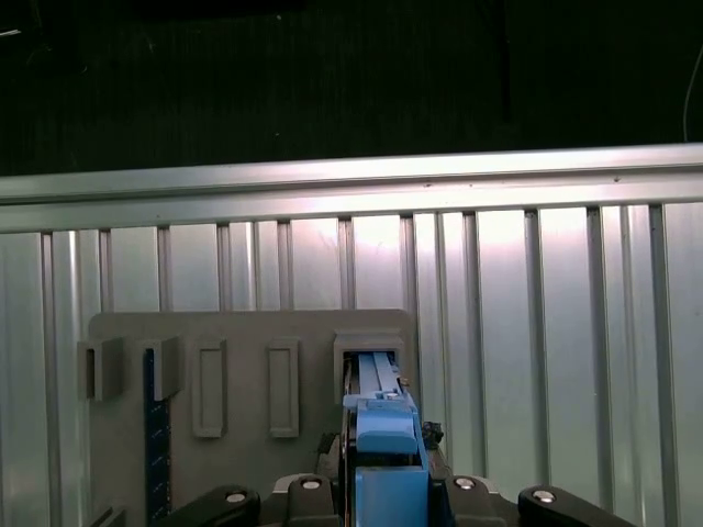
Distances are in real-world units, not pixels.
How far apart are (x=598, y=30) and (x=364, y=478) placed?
1318mm

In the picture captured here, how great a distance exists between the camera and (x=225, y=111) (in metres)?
1.100

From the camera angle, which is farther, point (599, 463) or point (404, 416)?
point (599, 463)

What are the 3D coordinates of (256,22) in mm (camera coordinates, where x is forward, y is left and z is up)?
(1096, 242, 626)

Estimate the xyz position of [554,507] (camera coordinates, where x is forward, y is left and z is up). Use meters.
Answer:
(0.098, -0.046, -0.054)

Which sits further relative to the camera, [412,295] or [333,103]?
[333,103]

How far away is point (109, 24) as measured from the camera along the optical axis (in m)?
1.113

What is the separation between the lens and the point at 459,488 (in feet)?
0.353

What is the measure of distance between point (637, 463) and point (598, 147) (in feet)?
0.667

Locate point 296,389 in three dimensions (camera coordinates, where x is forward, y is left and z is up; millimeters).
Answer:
(263, 34, -73)

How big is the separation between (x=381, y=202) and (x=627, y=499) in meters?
0.245

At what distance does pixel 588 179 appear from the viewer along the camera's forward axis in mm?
276

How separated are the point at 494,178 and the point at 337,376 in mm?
158

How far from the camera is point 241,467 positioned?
0.269 meters

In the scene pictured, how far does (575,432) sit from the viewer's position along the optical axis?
274 mm

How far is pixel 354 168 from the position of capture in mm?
278

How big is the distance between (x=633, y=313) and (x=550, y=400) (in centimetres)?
7.6

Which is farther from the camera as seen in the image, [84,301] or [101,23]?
[101,23]

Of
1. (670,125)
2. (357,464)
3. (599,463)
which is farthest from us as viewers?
(670,125)

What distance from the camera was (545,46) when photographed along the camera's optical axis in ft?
3.541

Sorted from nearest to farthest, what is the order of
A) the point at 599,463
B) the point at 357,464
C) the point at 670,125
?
1. the point at 357,464
2. the point at 599,463
3. the point at 670,125

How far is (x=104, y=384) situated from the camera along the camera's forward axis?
25.3cm

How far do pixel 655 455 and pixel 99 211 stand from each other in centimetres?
39.0
